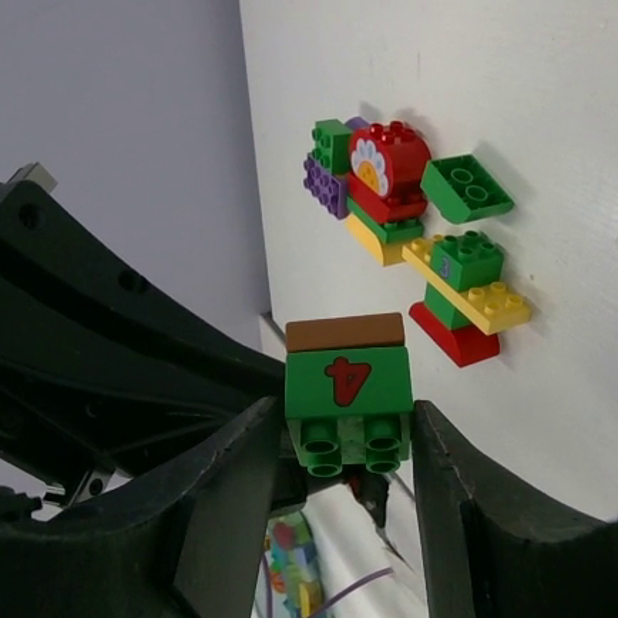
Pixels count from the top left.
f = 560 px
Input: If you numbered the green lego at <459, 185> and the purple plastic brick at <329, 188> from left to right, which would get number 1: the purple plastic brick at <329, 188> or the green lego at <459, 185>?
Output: the purple plastic brick
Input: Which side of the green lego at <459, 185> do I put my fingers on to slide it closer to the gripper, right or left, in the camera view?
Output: right
